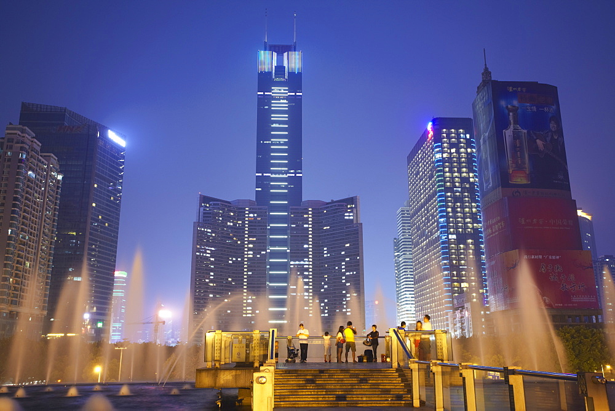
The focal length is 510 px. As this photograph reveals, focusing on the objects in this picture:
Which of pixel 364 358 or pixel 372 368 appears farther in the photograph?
pixel 364 358

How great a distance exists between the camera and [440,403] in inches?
561

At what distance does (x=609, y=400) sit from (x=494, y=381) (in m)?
2.74

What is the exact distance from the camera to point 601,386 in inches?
298

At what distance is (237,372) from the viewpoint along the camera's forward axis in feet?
69.4

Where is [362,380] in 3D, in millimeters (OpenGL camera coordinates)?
(2080, -6613, -19219)

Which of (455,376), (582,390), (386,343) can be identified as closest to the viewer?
(582,390)

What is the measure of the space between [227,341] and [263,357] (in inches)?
70.6

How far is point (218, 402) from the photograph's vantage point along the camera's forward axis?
25828 millimetres

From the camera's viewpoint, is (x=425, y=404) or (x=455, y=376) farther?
(x=425, y=404)

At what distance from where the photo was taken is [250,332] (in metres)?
22.3

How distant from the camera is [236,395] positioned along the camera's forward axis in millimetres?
33188

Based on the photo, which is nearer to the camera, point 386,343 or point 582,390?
point 582,390

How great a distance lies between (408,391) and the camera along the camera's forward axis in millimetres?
18453

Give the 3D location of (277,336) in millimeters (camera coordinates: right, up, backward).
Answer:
(-1458, -6419, -24859)

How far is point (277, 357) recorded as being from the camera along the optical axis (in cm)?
2489

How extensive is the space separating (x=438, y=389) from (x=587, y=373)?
7067mm

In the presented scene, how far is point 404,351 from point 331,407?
3.74 metres

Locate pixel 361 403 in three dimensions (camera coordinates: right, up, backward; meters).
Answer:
(1.91, -6.94, -17.86)

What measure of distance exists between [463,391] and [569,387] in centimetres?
400

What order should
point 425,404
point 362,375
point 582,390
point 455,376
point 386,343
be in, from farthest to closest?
point 386,343, point 362,375, point 425,404, point 455,376, point 582,390

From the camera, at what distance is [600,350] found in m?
78.6

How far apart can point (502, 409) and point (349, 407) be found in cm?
865
